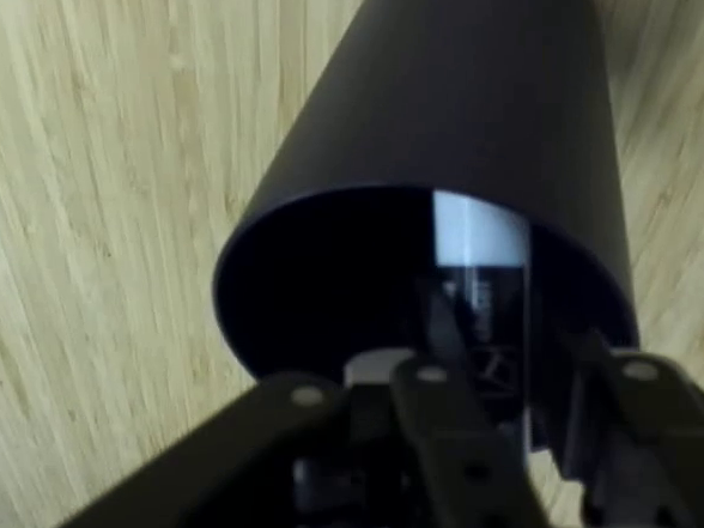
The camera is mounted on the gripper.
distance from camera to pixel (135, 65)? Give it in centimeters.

29.7

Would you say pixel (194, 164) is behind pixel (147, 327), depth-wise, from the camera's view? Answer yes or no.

No.

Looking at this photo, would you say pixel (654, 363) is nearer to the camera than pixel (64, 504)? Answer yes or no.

Yes.

